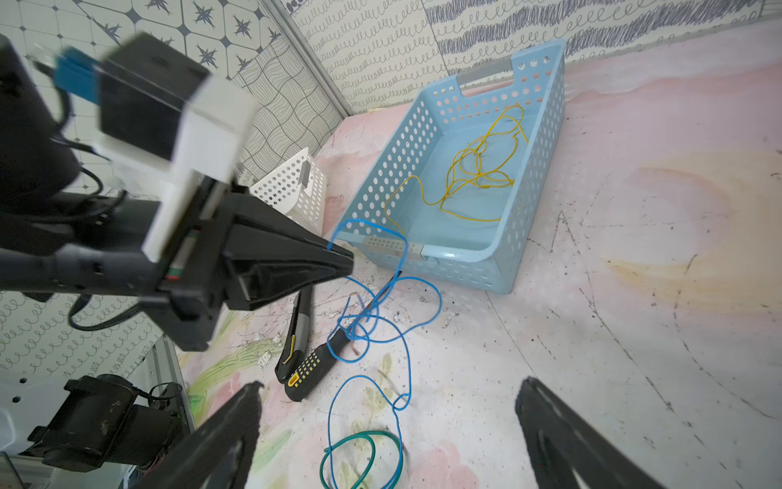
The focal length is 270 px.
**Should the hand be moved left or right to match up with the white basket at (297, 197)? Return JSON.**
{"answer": "left"}

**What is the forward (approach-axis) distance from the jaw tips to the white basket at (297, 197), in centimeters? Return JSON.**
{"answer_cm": 38.9}

